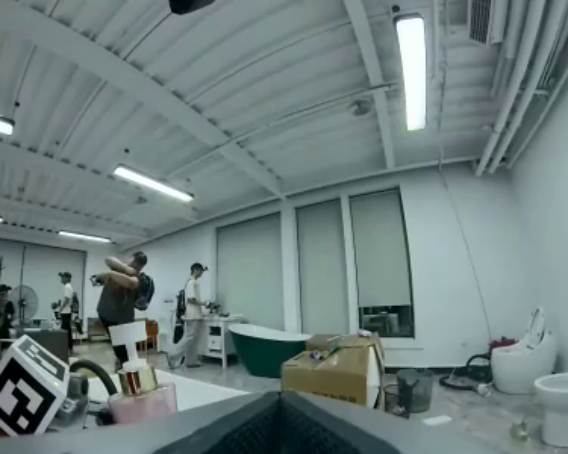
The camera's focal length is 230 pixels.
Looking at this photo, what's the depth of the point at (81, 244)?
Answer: roughly 5136 mm
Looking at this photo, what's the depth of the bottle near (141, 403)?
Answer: roughly 153 mm
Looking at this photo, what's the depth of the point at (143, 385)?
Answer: roughly 166 mm
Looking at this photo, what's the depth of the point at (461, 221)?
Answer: roughly 2731 mm
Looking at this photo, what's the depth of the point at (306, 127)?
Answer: roughly 2731 mm
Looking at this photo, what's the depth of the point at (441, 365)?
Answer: roughly 2281 mm
